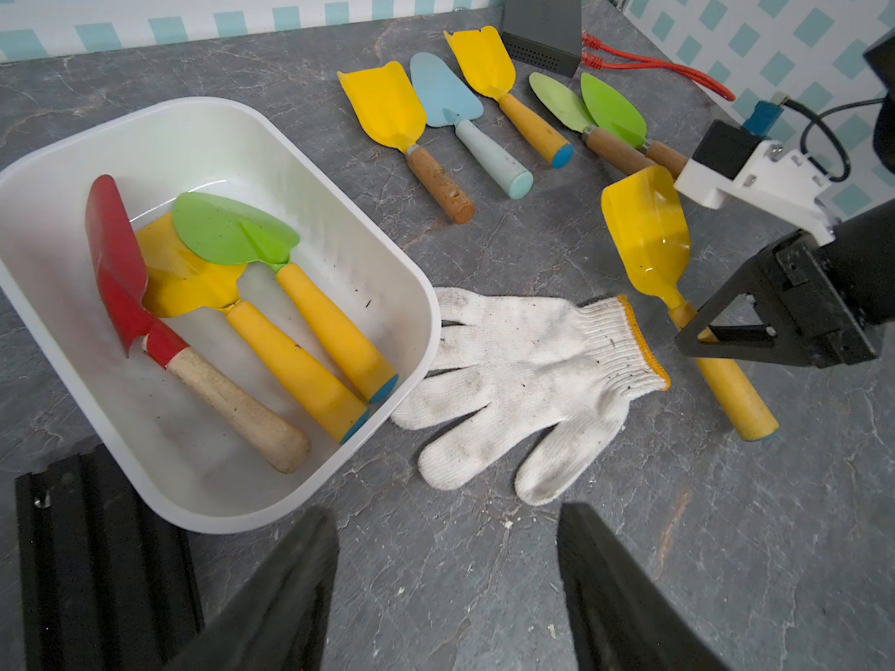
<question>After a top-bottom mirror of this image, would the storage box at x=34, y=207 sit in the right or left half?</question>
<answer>left</answer>
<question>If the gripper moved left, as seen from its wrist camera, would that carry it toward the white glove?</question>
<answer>no</answer>
